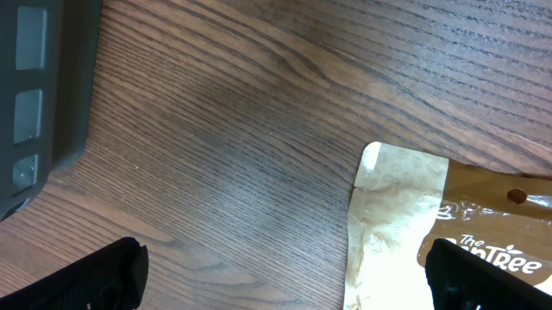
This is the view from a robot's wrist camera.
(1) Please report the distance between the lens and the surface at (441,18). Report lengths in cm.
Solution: about 13.0 centimetres
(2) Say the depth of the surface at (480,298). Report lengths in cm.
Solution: about 7.0 centimetres
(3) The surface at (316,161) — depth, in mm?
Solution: about 165 millimetres
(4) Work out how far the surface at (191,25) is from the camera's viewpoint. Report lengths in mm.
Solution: about 153 millimetres
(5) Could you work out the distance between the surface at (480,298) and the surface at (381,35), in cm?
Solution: about 11.6 centimetres
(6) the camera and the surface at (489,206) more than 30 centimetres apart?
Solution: no
